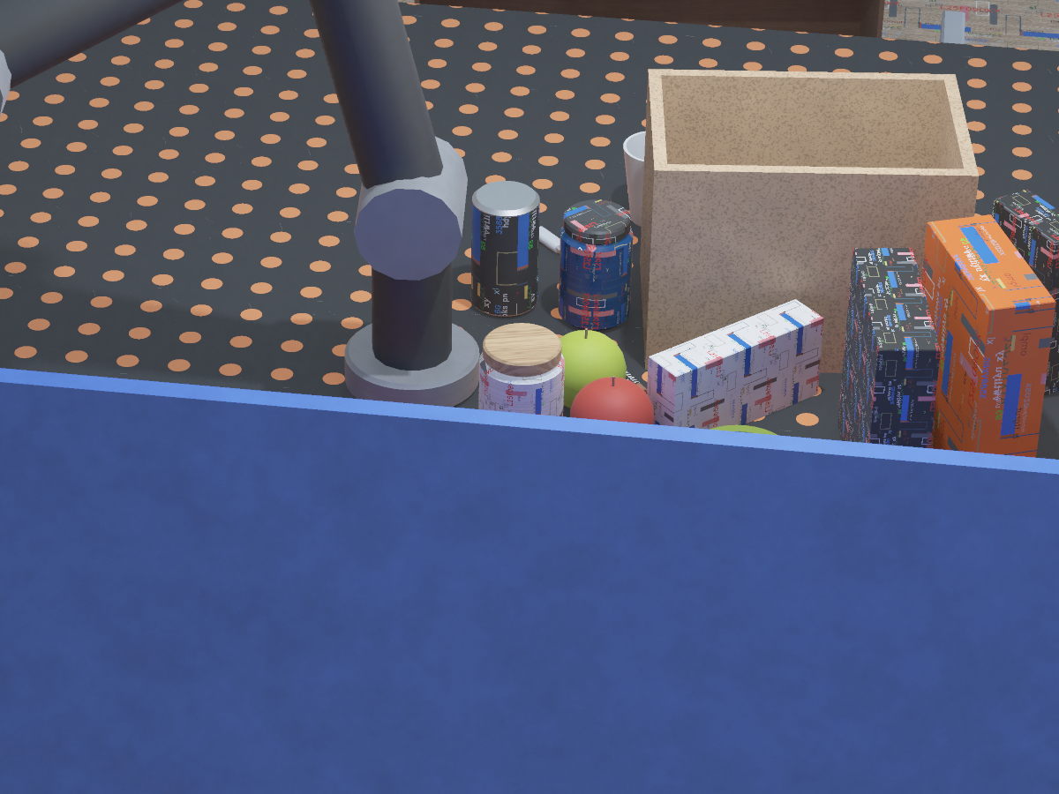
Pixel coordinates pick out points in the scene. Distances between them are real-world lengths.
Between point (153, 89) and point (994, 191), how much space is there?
926mm

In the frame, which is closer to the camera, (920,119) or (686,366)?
(686,366)

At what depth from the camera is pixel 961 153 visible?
2.981 m

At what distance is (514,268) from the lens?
310.6cm

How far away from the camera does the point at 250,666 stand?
2706mm

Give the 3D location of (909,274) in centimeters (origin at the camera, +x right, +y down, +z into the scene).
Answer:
(33.9, -10.9, 284.8)

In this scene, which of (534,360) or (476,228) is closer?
(534,360)

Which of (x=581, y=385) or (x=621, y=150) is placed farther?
(x=621, y=150)

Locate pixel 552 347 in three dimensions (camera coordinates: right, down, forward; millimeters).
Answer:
(20, -45, 2899)

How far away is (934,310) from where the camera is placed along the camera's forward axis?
2910 mm

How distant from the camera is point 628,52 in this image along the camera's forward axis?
11.858 feet

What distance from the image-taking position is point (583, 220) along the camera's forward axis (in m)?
3.075

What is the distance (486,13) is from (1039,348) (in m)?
1.086

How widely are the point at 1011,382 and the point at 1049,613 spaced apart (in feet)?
1.040

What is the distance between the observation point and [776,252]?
299.4 centimetres

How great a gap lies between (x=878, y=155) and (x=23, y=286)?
85.8 centimetres

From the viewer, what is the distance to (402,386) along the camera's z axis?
9.760 feet
